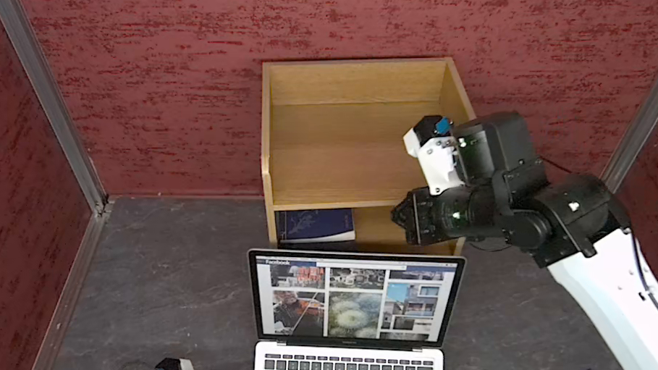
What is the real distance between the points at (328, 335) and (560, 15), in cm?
69.3
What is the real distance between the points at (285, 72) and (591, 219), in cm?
58.8
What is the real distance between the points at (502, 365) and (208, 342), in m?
0.551
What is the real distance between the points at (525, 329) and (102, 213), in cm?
97.2
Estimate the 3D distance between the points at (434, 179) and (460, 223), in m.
0.068
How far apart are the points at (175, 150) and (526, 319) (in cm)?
82.1
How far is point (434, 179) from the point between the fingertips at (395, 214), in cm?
10.9
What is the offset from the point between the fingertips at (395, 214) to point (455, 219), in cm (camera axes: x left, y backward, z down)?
-4.9, 13.0, 1.4
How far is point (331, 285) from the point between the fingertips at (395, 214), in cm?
14.1
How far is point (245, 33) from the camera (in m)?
0.950
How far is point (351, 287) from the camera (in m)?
0.760
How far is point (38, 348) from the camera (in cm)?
103.8
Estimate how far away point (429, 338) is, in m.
0.838
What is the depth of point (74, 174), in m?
1.172
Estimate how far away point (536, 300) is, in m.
1.066
